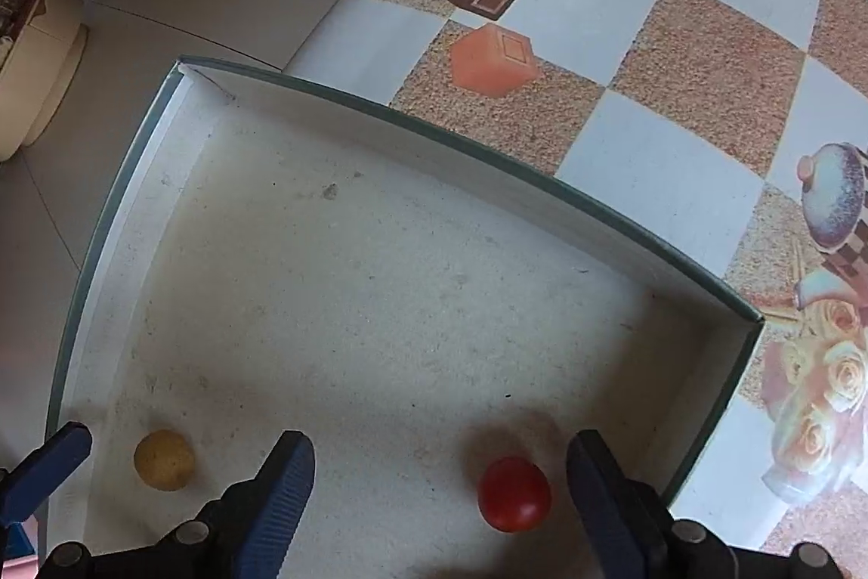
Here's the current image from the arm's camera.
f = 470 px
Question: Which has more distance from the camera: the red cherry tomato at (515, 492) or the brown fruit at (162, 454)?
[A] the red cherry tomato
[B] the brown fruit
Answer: B

